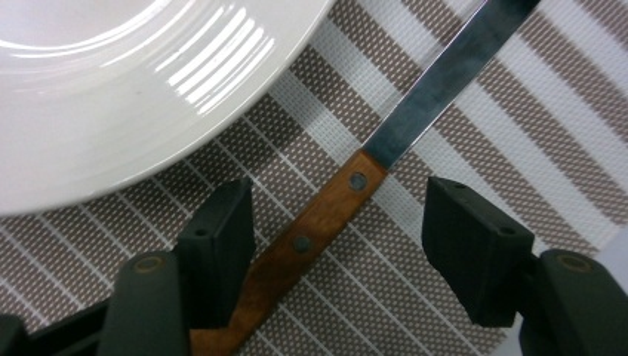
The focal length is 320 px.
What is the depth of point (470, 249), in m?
0.073
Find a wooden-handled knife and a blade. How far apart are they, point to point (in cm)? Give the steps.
Wooden-handled knife: pixel (277, 270), depth ≈ 10.8 cm
Blade: pixel (498, 18), depth ≈ 11.1 cm
Gap across the image ≈ 11.6 cm
Depth gap = 11.1 − 10.8 = 0.3 cm
Straight-line distance = √(gap across the image² + depth gap²) = √(11.6² + 0.3²) = 11.6 cm
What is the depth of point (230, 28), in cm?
9.0
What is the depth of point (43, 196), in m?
0.080
